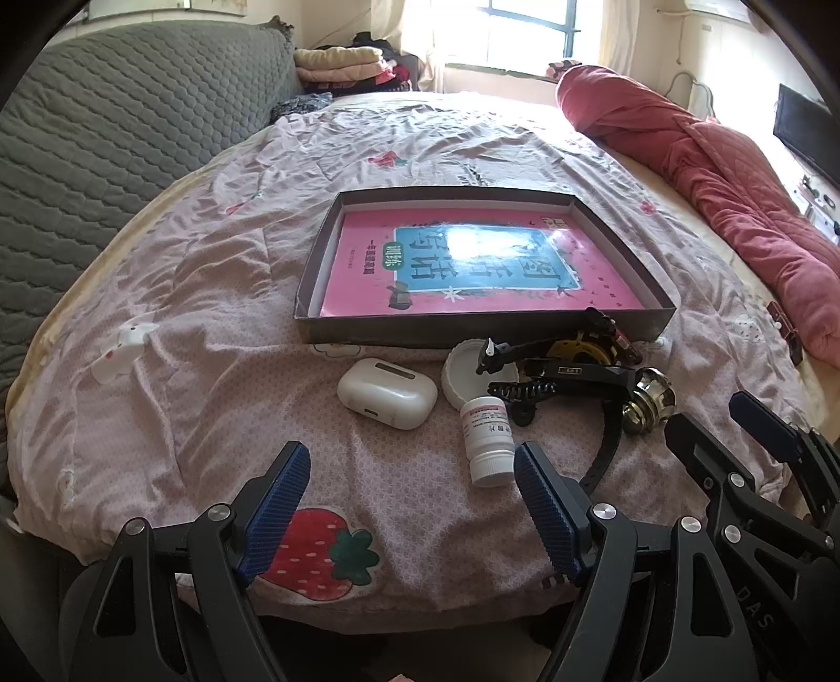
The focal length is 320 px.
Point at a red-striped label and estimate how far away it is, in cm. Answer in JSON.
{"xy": [486, 419], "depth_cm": 16.9}
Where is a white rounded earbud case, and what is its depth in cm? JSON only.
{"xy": [387, 393], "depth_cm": 18.9}
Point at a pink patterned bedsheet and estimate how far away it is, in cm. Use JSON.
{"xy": [210, 326], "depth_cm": 22.4}
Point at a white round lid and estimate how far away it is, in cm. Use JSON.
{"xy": [465, 370], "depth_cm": 20.3}
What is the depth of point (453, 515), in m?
0.156
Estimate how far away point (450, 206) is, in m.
0.362
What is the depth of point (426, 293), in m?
0.259
